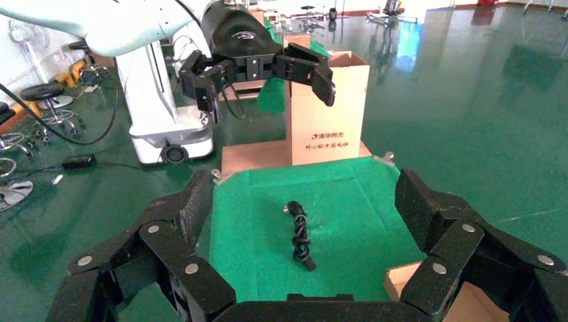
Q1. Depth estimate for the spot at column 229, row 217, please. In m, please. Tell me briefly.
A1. Approximately 0.82 m.

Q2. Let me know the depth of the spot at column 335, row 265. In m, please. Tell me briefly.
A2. Approximately 0.67 m.

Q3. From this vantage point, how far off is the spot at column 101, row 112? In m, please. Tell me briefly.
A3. About 2.91 m.

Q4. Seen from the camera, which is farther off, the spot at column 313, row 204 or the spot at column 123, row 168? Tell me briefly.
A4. That would be the spot at column 123, row 168.

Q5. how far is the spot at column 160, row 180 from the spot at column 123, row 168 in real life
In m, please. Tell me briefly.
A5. roughly 0.37 m

